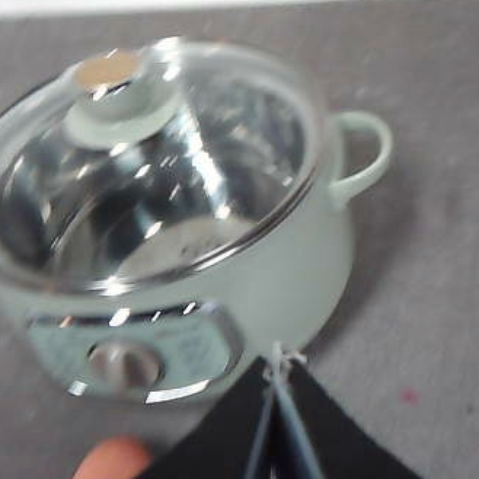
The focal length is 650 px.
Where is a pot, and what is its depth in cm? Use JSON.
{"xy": [149, 213], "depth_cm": 52.1}
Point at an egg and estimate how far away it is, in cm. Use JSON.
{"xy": [120, 457], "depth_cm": 37.9}
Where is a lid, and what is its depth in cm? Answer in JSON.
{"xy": [149, 162], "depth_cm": 49.8}
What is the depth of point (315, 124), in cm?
40.5
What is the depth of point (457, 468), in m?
0.376
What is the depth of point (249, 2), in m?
0.802
